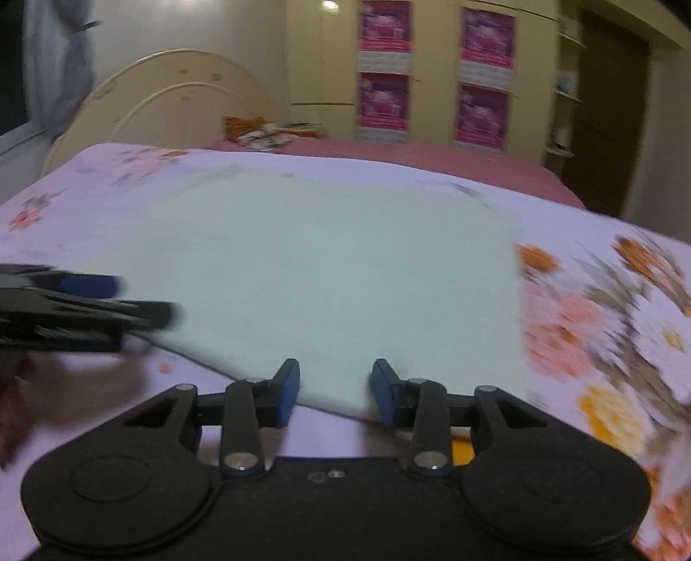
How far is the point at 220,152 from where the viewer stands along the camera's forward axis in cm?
50.7

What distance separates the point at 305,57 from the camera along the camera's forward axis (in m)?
2.024

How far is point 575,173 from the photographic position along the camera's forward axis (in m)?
2.227

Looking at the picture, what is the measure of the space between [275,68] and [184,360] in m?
2.545

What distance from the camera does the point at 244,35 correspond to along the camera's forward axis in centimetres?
152.3

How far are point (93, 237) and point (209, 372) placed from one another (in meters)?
0.278

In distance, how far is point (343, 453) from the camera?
0.439 feet

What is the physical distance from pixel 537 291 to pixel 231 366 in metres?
0.231

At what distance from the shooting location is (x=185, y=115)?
1.317 m

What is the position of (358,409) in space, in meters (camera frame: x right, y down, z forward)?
(0.009, 0.056, 0.150)

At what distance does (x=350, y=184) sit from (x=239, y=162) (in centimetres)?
20.3

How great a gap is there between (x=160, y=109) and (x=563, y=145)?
9.857ft

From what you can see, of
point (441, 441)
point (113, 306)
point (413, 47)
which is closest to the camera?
point (441, 441)

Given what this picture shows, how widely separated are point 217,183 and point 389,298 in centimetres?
30.0

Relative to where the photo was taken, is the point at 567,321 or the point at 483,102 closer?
the point at 567,321

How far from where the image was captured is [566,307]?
0.686ft

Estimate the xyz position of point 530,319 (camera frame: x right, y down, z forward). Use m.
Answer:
(0.136, 0.018, 0.201)

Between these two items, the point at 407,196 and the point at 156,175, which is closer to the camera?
the point at 407,196

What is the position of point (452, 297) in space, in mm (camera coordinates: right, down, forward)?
(80, 2, 218)

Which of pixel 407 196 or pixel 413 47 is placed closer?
pixel 407 196

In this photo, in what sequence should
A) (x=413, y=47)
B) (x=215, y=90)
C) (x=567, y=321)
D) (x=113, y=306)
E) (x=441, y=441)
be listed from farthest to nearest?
(x=413, y=47) > (x=215, y=90) > (x=567, y=321) > (x=113, y=306) > (x=441, y=441)

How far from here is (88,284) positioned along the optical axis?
7.68 inches

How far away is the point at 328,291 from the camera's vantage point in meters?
0.224
